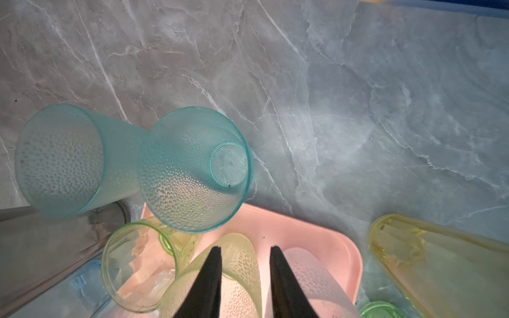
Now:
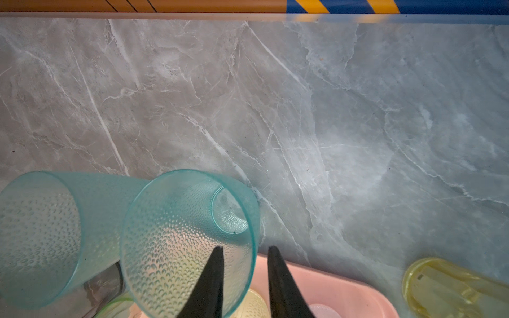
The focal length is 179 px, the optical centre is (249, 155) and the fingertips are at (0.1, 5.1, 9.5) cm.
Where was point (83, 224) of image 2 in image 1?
[105, 152]
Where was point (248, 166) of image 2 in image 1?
[245, 129]
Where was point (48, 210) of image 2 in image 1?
[65, 147]
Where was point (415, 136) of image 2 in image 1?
[394, 112]
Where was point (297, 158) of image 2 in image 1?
[290, 124]
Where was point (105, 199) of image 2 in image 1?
[121, 136]
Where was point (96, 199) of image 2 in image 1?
[114, 134]
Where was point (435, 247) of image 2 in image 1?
[398, 206]
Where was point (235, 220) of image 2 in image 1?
[230, 175]
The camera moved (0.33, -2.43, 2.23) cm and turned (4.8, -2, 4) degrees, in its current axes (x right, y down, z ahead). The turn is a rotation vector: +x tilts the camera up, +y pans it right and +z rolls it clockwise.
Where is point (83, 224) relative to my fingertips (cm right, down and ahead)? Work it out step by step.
Same point in image 1: (105, 152)
Lens distortion: small, but non-square pixels can throw off triangulation
Estimated depth ≈ 10.8 cm
Right of the camera ≈ -10.0 cm
Down from the camera ≈ 3.9 cm
Offset = (right, down, depth) - fingertips = (-10.0, 3.9, 10.8) - (0.1, 5.1, 9.5) = (-10.1, -1.2, 1.3) cm
Would the fingertips close on that exact spot? no
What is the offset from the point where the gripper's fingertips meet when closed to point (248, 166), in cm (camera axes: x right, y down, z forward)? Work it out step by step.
Same point in image 1: (245, 129)
Lens distortion: small, but non-square pixels can throw off triangulation
Estimated depth ≈ 21.1 cm
Right of the camera = (x - centre x) × depth / focal length = (248 - 249) × 21.1 / 179 = -0.1 cm
Down from the camera = (y - centre y) × depth / focal length = (166 - 155) × 21.1 / 179 = 1.3 cm
Offset = (right, down, depth) - fingertips = (-0.1, 1.3, 21.1) - (0.1, 5.1, 9.5) = (-0.2, -3.8, 11.6) cm
Would the fingertips close on that exact spot? no
